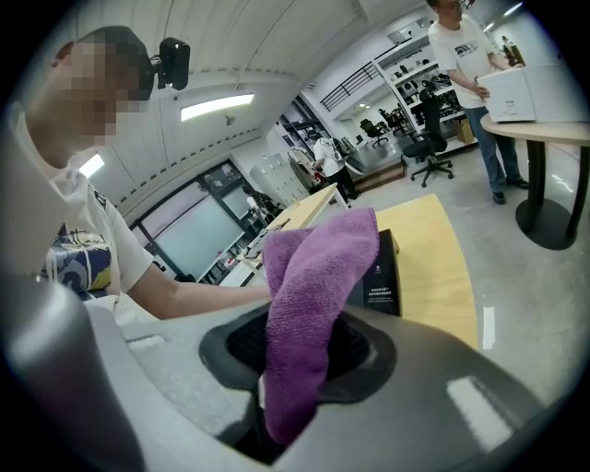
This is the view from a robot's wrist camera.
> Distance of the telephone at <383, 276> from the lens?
Its depth is about 22.5 cm.
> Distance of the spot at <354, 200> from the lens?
Its depth is about 263.9 cm.
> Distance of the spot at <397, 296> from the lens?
Its depth is about 19.3 cm.
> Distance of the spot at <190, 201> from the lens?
Its depth is about 251.8 cm.
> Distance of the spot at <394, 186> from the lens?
Its depth is about 201.2 cm.
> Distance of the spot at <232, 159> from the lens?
Its depth is about 302.2 cm.
